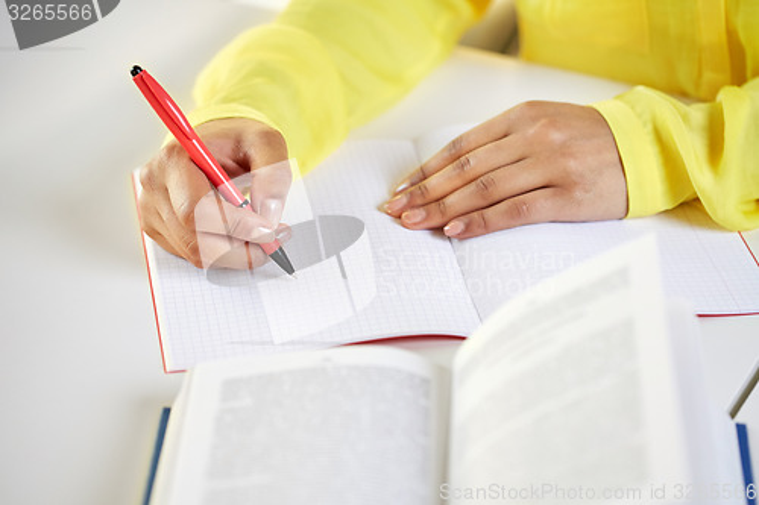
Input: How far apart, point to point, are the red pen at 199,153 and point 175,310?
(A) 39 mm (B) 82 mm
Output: B
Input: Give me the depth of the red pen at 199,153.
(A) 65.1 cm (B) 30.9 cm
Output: A
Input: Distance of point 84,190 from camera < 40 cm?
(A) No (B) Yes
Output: A
